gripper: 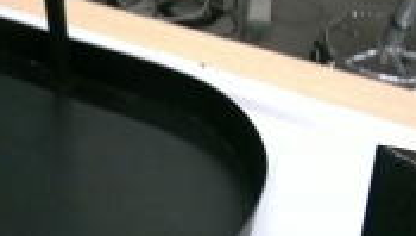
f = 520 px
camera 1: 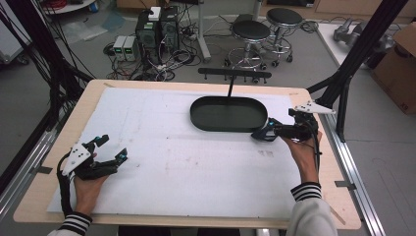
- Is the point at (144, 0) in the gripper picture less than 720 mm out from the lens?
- No.
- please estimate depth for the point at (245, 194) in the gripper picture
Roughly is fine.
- 286 mm.
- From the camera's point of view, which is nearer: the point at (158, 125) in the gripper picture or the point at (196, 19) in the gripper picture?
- The point at (158, 125) in the gripper picture.
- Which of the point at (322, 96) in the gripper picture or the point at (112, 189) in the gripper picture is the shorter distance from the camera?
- The point at (112, 189) in the gripper picture.
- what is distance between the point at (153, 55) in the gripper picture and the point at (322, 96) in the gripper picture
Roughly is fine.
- 126 mm.
